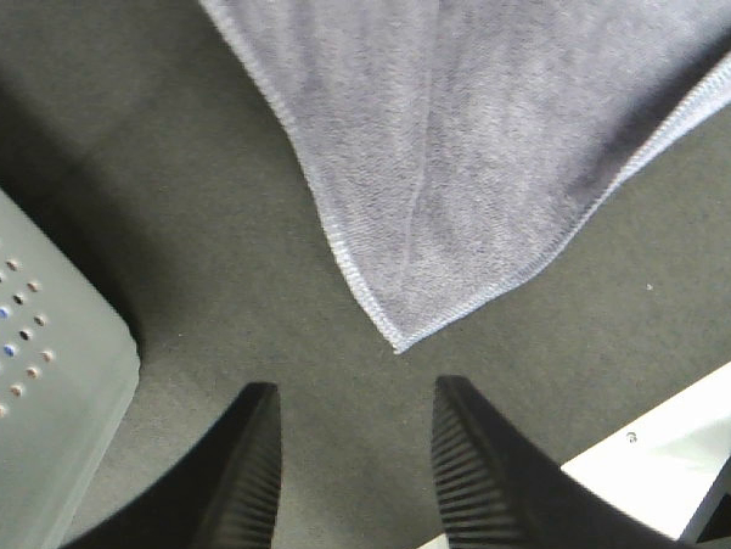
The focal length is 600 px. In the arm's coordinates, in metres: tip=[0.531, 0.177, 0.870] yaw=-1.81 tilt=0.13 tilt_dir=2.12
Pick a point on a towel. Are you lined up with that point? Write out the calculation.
Towel: at (451, 160)
Going straight down, the gripper lands at: (377, 198)
Error right in the image ≈ 0.028 m
Error up in the image ≈ 0.017 m
Image right, in the arm's axes = (cos(yaw), sin(yaw)) = (cos(-1.81), sin(-1.81)) = (-0.237, -0.972)
Image up, in the arm's axes = (-sin(yaw), cos(yaw)) = (0.972, -0.237)
Move = error right · image right + error up · image up = 0.028 · (-0.237, -0.972) + 0.017 · (0.972, -0.237) = (0.010, -0.031) m
Goal = tip + move = (0.531, 0.177) + (0.010, -0.031) = (0.541, 0.146) m
Distance to move = √(0.010² + (-0.031)²) = 0.033 m
Lined up (within 0.02 m)? 0.033 ≥ 0.02, so no
